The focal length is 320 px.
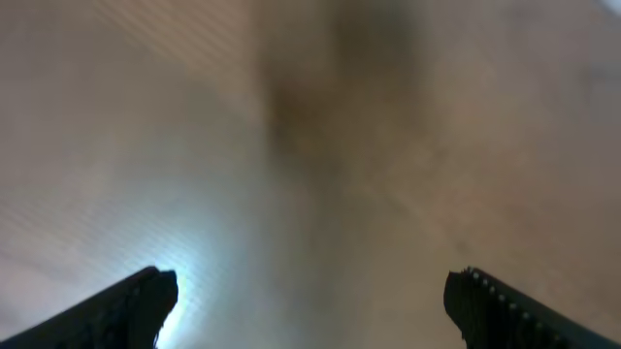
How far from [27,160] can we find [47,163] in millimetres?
14

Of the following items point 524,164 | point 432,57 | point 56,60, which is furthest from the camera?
point 524,164

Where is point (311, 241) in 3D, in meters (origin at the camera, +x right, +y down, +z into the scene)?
(-0.001, 0.061, 0.290)

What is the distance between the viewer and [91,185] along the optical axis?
25.5 cm

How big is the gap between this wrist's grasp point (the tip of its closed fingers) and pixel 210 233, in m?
0.199

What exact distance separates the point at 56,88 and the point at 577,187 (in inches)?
20.48

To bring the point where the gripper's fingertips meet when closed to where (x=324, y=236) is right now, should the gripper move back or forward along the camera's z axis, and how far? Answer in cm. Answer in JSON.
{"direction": "forward", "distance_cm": 19.7}

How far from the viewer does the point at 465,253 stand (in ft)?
1.056

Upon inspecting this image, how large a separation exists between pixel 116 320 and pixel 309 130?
232 mm

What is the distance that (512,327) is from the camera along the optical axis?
75mm

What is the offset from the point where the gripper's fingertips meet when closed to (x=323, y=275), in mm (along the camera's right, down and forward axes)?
(11, 60, 197)

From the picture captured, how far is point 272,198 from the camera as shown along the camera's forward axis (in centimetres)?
28.3

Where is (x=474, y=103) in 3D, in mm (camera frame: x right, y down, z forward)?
(168, -75, 324)

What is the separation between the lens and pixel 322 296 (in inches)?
11.50

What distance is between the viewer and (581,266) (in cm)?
35.1

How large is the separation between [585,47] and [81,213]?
1.754 ft

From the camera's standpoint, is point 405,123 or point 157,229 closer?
point 157,229

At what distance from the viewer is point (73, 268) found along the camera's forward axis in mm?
252

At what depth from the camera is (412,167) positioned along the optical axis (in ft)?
1.018

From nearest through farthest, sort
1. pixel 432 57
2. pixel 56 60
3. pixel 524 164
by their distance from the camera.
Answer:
pixel 56 60
pixel 432 57
pixel 524 164

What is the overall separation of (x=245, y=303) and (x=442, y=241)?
0.659 ft

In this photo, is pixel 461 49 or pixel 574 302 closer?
pixel 461 49

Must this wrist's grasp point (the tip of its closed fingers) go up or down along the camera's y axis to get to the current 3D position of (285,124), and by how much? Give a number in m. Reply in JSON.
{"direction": "up", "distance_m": 0.079}

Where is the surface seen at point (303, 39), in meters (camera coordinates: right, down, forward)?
(-0.009, -0.125, 0.290)

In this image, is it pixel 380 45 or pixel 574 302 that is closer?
pixel 380 45

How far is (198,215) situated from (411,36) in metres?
0.265

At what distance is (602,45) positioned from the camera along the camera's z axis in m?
0.356
